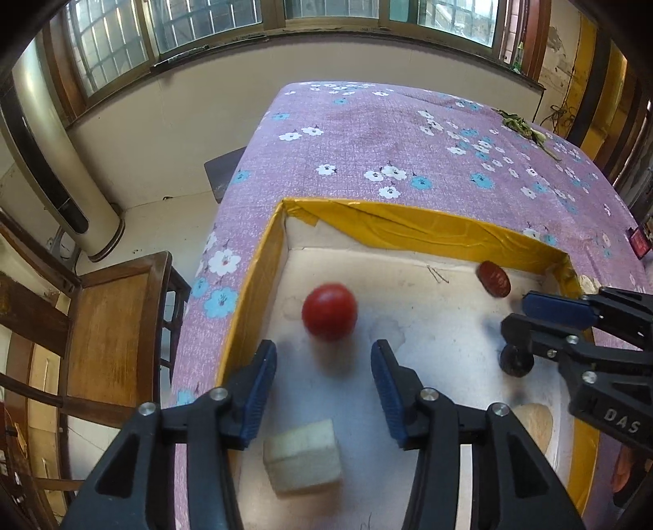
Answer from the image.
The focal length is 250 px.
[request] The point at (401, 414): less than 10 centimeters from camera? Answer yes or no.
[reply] Yes
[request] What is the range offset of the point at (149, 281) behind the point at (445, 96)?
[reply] 11.5 centimeters farther.
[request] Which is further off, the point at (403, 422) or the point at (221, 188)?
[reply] Looks like the point at (221, 188).
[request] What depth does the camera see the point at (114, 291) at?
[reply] About 48.6 centimeters from the camera.
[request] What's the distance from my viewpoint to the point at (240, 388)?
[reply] Somewhere near 8.1 centimeters.
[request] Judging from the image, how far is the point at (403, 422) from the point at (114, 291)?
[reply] I'd say 70.4 centimeters.
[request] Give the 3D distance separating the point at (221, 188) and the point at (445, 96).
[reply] My estimate is 64.0 centimeters.
